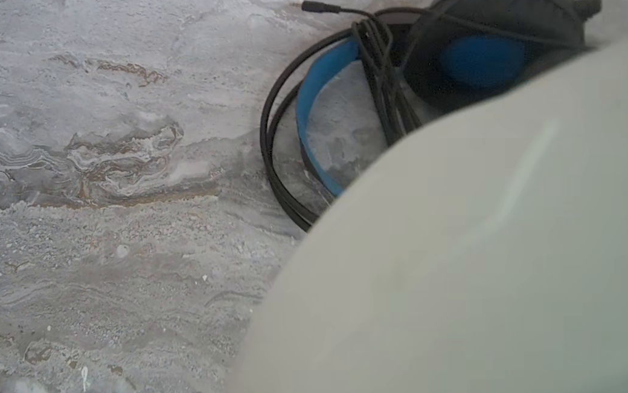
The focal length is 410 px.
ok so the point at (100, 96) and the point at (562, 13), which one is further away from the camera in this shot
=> the point at (100, 96)
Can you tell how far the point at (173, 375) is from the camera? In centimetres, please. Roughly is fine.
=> ~28 cm
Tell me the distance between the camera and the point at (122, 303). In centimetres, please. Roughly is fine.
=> ~29 cm
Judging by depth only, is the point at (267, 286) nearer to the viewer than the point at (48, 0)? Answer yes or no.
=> yes
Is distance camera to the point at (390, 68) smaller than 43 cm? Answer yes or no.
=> yes
